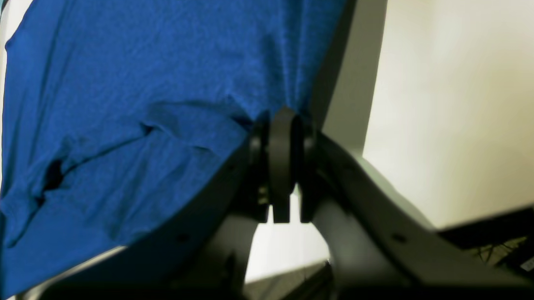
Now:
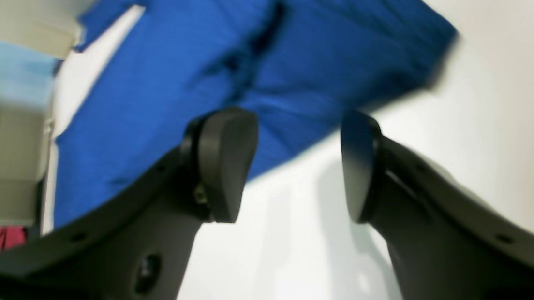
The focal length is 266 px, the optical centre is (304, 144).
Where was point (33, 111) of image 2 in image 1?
out of view
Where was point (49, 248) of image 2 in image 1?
on the gripper
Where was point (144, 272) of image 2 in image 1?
on the gripper
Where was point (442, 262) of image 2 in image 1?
on the gripper
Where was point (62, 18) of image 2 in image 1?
out of view
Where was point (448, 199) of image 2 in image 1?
on the gripper
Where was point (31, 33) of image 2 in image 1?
out of view
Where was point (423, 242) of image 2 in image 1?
on the gripper
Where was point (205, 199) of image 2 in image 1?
on the gripper
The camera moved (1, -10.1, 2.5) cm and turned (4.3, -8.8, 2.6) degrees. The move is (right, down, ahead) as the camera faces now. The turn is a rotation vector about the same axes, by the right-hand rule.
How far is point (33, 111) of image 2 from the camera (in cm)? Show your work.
Same point in image 1: out of view, so can't triangulate
Depth by eye ≈ 66.2 cm
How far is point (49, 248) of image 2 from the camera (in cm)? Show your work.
Same point in image 1: it moves with the camera, so can't triangulate
Depth by eye ≈ 4.9 cm
